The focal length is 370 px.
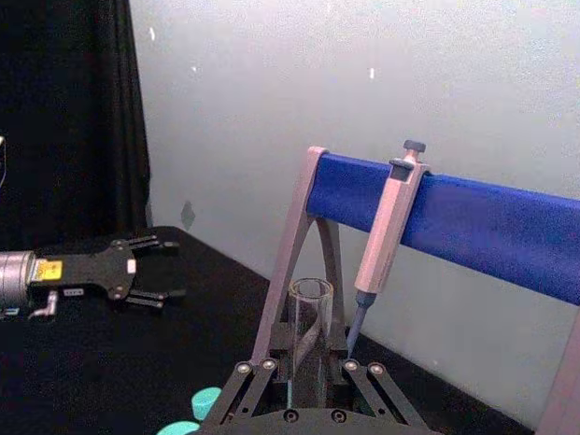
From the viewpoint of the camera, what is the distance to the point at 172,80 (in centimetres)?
81.5

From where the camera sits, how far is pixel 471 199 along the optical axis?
29.2cm

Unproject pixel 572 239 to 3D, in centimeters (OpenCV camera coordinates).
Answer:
(18.9, 1.5, 24.4)

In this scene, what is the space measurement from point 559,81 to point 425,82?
0.13 metres

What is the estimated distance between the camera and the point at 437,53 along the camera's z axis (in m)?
0.40

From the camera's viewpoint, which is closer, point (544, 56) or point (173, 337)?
point (544, 56)

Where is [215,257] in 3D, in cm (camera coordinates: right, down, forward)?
(-15.5, 8.2, 76.4)

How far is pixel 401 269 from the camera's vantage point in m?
0.48

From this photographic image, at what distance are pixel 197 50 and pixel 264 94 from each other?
0.724ft

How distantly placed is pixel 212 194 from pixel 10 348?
1.401 ft

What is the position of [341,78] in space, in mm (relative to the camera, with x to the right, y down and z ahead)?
(69, -187, 494)

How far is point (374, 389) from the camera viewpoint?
126 mm

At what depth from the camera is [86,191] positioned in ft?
3.03

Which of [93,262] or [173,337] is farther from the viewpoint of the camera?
[173,337]

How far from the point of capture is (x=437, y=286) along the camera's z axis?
17.62 inches

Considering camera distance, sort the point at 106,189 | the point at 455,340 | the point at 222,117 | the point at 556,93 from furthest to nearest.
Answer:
1. the point at 106,189
2. the point at 222,117
3. the point at 455,340
4. the point at 556,93

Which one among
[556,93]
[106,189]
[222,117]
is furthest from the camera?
[106,189]

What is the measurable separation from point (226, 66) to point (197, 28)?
0.402 ft

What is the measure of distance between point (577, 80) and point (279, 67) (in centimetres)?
38.6

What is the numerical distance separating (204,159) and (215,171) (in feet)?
0.15

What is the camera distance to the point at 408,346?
1.611 feet

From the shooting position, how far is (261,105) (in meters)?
0.62
